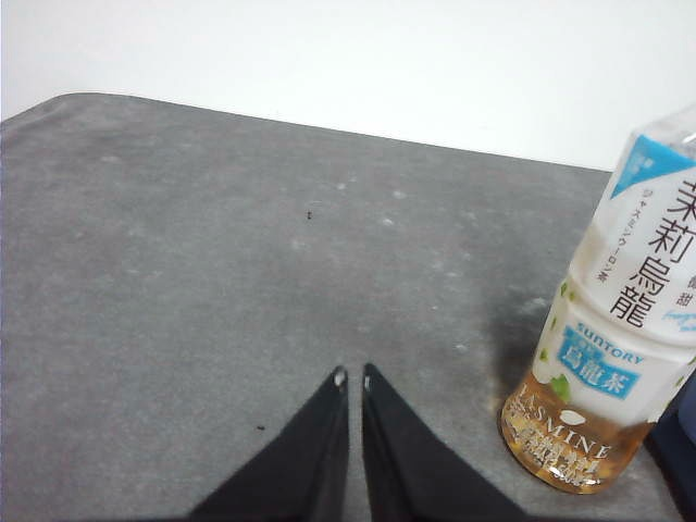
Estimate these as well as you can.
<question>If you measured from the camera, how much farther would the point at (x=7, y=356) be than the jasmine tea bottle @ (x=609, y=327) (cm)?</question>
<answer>Roughly 6.4 centimetres.</answer>
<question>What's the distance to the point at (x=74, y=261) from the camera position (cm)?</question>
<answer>Roughly 35.2 centimetres.</answer>
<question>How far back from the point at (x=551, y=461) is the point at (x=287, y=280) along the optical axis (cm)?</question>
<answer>Roughly 12.5 centimetres.</answer>
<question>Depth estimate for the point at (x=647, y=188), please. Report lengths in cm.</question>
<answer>Roughly 18.5 centimetres.</answer>
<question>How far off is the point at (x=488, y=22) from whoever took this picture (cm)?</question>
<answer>Roughly 63.1 centimetres.</answer>
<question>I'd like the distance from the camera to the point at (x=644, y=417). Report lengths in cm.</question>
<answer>Roughly 22.8 centimetres.</answer>
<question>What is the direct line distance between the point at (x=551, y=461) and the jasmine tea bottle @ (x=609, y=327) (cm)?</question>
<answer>Roughly 8.4 centimetres.</answer>
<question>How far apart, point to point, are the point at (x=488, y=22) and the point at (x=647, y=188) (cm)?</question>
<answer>Roughly 52.8 centimetres.</answer>
